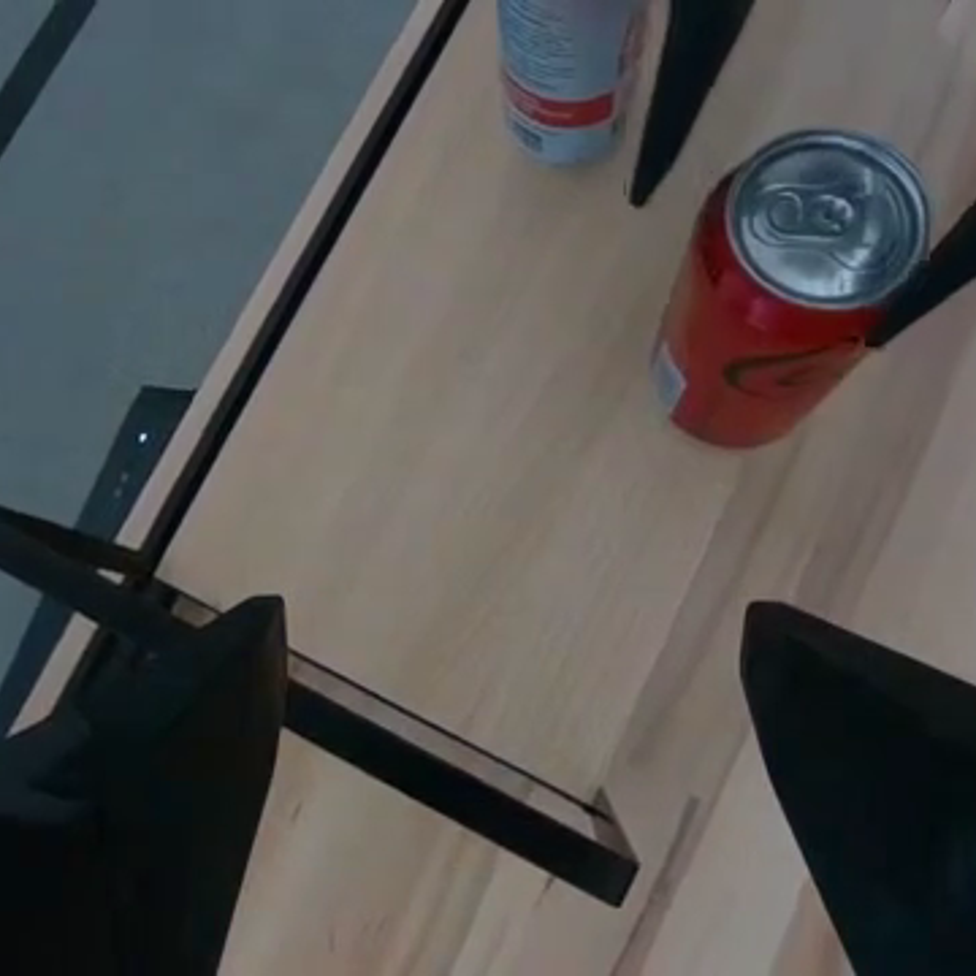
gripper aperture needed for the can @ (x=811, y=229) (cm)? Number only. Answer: 5.4
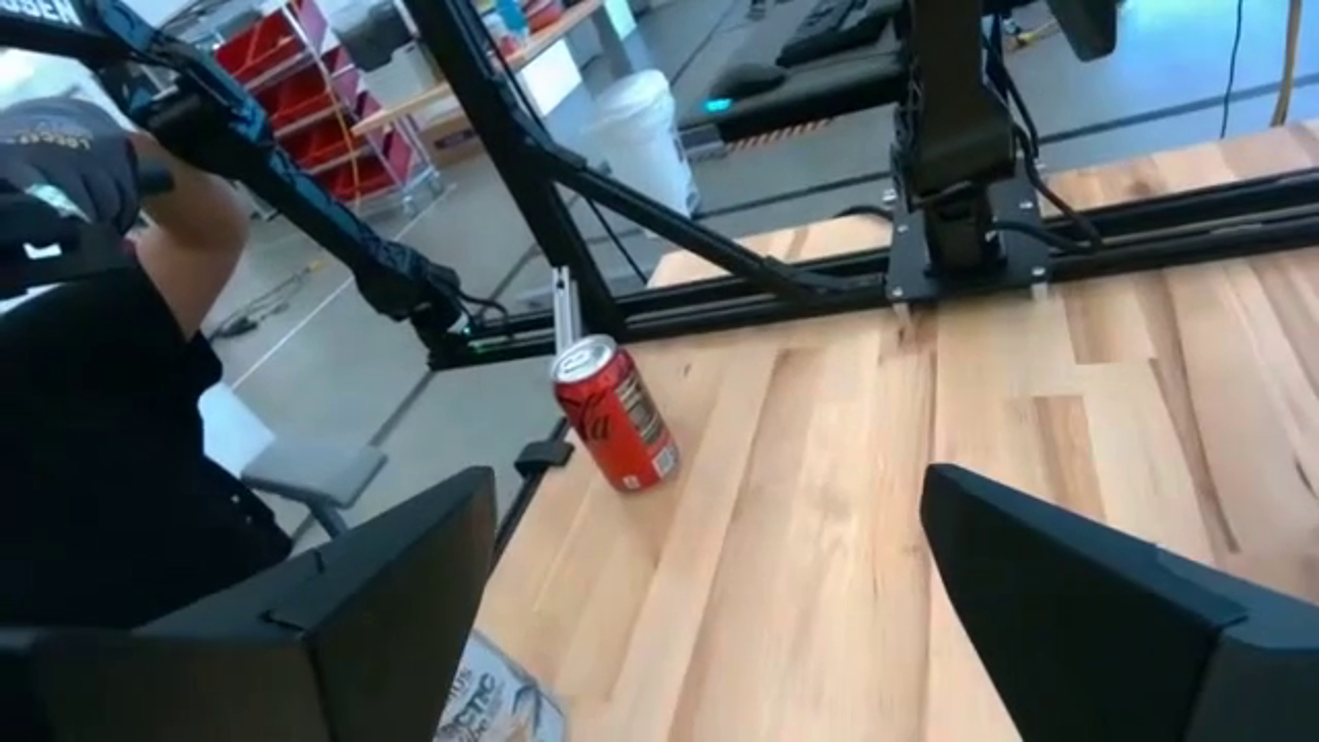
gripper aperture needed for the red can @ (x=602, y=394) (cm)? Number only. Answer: 6.1
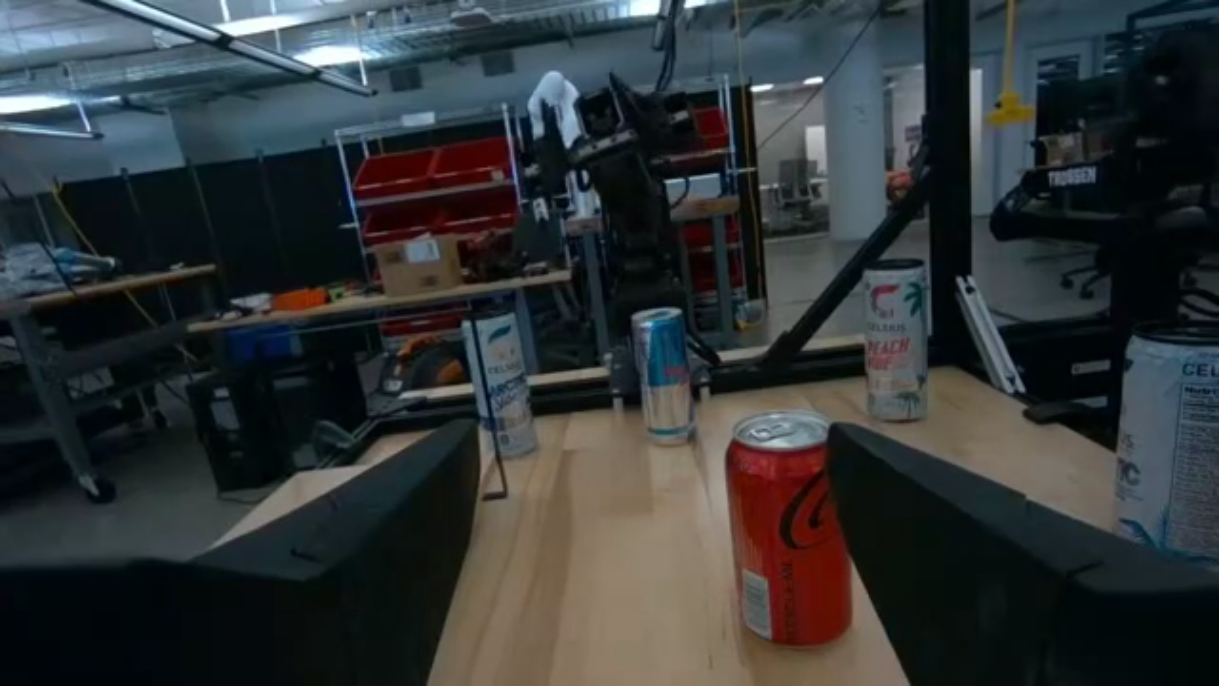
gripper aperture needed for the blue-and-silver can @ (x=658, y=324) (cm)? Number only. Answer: 4.8
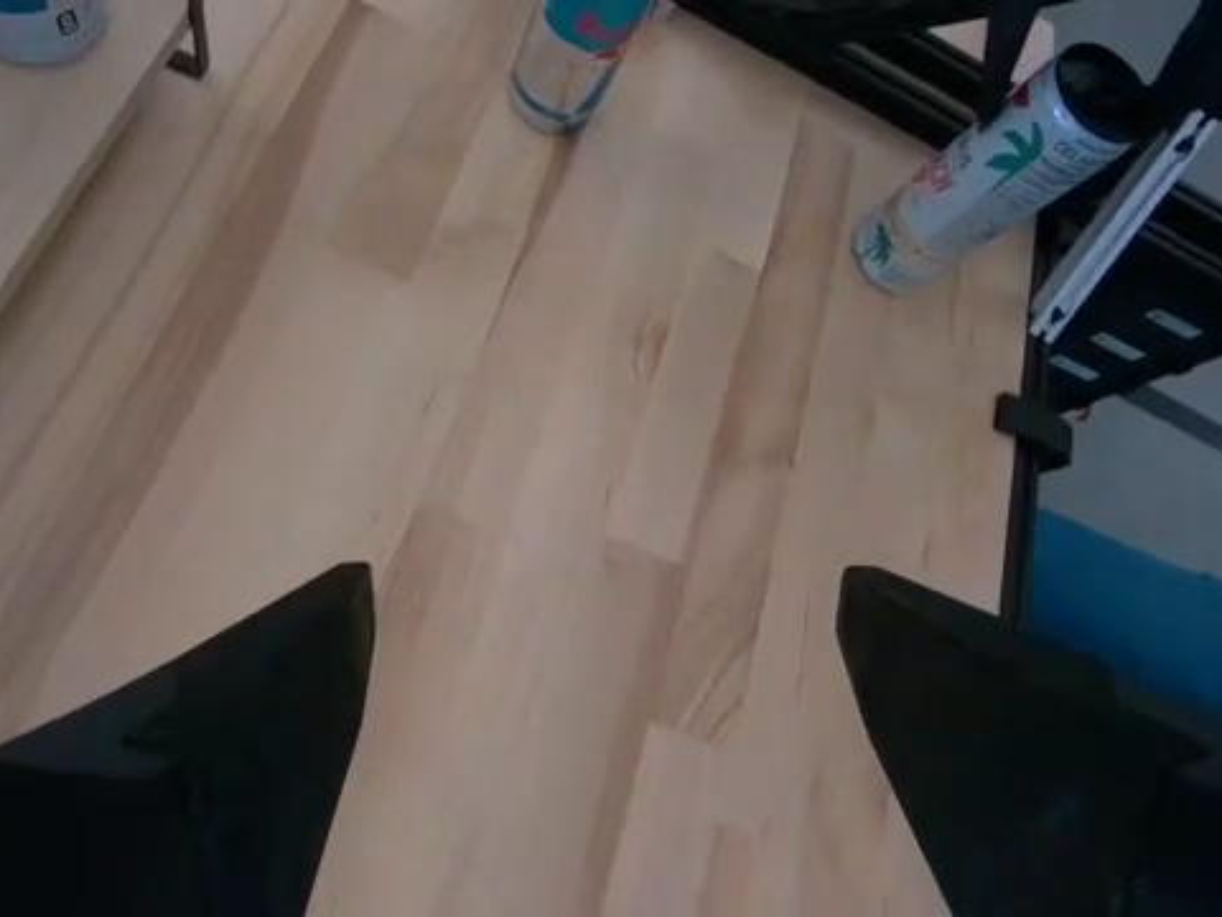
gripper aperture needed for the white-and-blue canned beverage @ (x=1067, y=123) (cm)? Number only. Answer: 5.4
